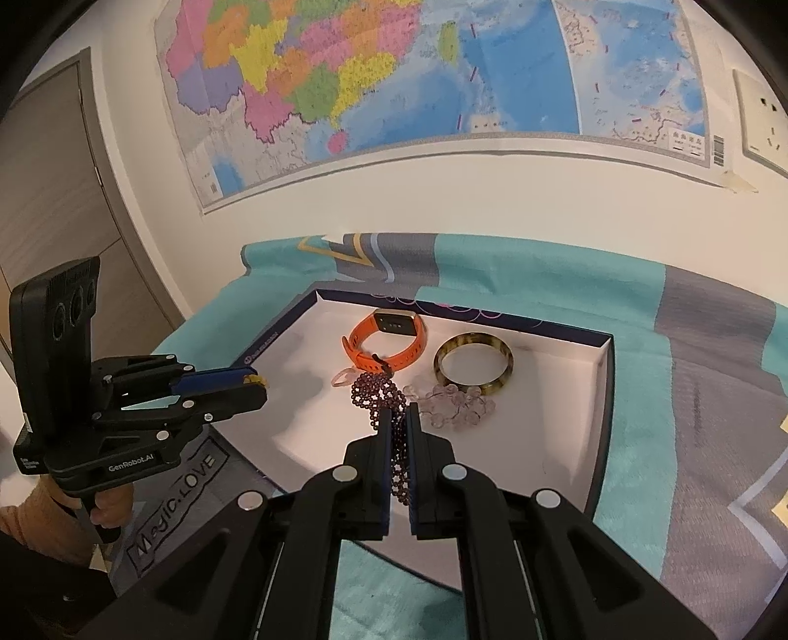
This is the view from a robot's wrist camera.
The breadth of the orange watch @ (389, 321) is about 3 inches.
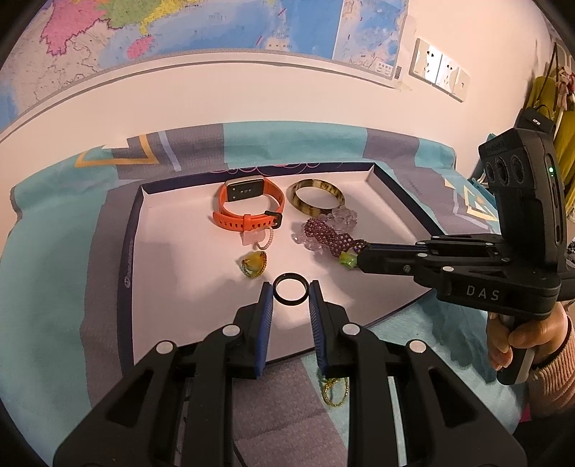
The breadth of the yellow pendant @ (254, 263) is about 1 inch.
